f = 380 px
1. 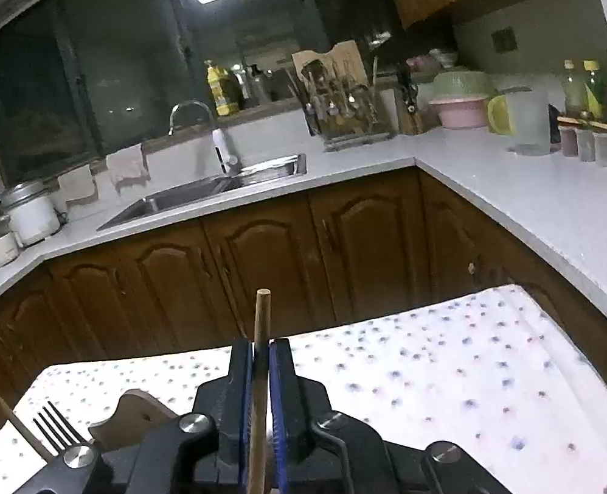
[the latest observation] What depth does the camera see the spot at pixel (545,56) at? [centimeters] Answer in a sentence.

The spot at pixel (545,56) lies at roughly 93 centimeters from the camera.

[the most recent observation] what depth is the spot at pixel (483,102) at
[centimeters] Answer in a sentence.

The scene depth at the spot at pixel (483,102) is 122 centimeters.

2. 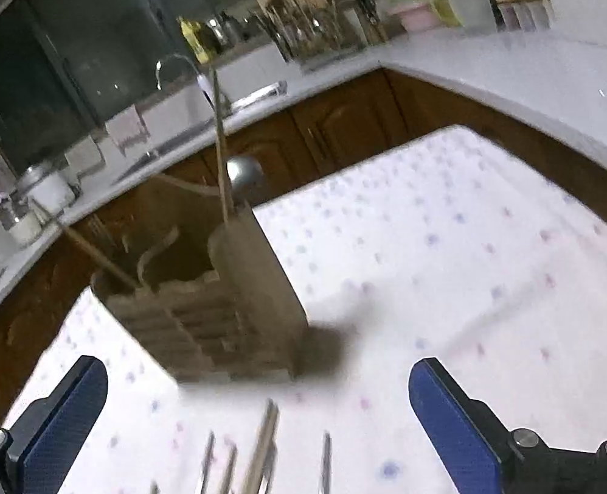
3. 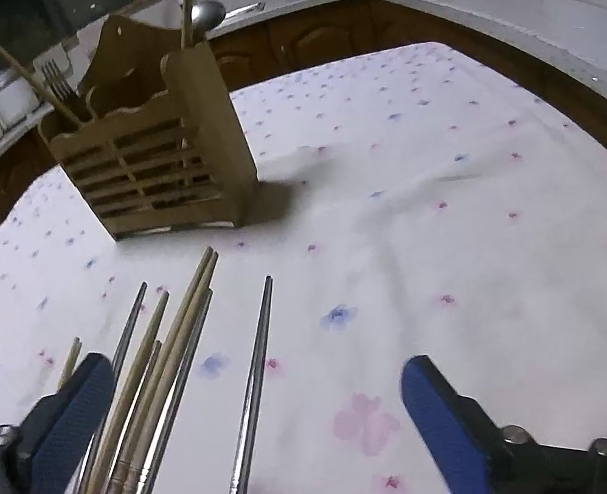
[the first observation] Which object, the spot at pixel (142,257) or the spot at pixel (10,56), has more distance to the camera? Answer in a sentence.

Of the spot at pixel (142,257) and the spot at pixel (10,56), the one sitting further away is the spot at pixel (10,56).

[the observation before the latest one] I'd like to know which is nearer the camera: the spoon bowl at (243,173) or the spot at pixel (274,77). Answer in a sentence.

Of the two, the spoon bowl at (243,173) and the spot at pixel (274,77), the one nearest the camera is the spoon bowl at (243,173).

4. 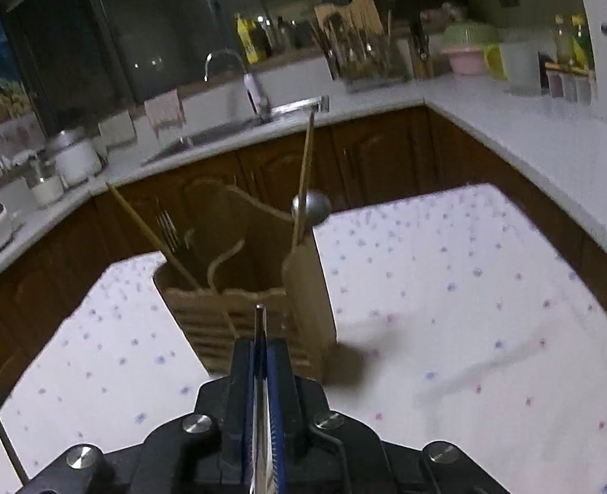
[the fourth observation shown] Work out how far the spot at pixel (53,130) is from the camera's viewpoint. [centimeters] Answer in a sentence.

As far as I can tell, the spot at pixel (53,130) is 197 centimeters from the camera.

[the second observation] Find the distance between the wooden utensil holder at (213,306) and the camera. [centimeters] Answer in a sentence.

As far as I can tell, the wooden utensil holder at (213,306) is 26 centimeters from the camera.

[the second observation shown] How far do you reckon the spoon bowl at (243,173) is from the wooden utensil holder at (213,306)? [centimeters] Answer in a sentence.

Taking depth into account, the spoon bowl at (243,173) and the wooden utensil holder at (213,306) are 10 centimeters apart.

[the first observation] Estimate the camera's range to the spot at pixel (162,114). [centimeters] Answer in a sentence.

The z-distance from the camera to the spot at pixel (162,114) is 172 centimeters.

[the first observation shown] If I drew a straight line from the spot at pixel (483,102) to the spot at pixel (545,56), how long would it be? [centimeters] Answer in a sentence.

The 3D distance between the spot at pixel (483,102) and the spot at pixel (545,56) comes to 33 centimeters.

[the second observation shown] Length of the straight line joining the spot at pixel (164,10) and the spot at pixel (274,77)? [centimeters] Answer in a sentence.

The actual distance between the spot at pixel (164,10) and the spot at pixel (274,77) is close to 73 centimeters.

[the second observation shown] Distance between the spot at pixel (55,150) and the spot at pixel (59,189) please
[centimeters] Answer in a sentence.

Between the spot at pixel (55,150) and the spot at pixel (59,189), the distance is 53 centimeters.

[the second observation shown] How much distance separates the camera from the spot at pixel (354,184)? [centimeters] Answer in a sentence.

The spot at pixel (354,184) is at a depth of 54 centimeters.

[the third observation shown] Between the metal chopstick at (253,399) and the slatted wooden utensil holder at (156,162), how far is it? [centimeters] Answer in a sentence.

distance from the slatted wooden utensil holder at (156,162) to the metal chopstick at (253,399) is roughly 18 centimeters

